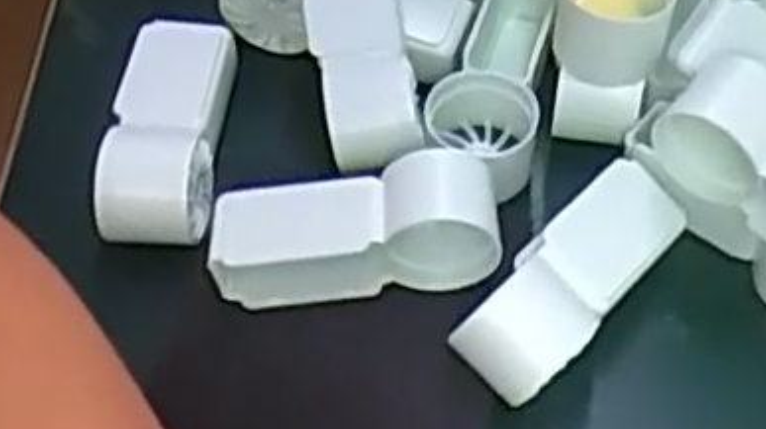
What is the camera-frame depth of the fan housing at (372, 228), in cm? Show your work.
Opposite edges: (209, 247), (497, 213)
Actual span parallel to the image plane ~ 9.8 cm
Span in pixels = sqrt((497 - 209)**2 + (247 - 213)**2) = 290 px
Focal length ~ 1210 px
Depth = focal length * actual span / span in pixels = 1210 * 9.8 / 290 = 40.9 cm
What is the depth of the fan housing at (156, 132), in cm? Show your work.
Opposite edges: (182, 21), (144, 245)
Actual span parallel to the image plane ~ 8.3 cm
Span in pixels = sqrt((182 - 144)**2 + (245 - 21)**2) = 227 px
Depth = focal length * actual span / span in pixels = 1210 * 8.3 / 227 = 44.2 cm
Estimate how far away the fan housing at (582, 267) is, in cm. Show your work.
Opposite edges: (653, 177), (482, 379)
Actual span parallel to the image plane ~ 8.9 cm
Span in pixels = sqrt((653 - 482)**2 + (379 - 177)**2) = 265 px
Depth = focal length * actual span / span in pixels = 1210 * 8.9 / 265 = 40.6 cm
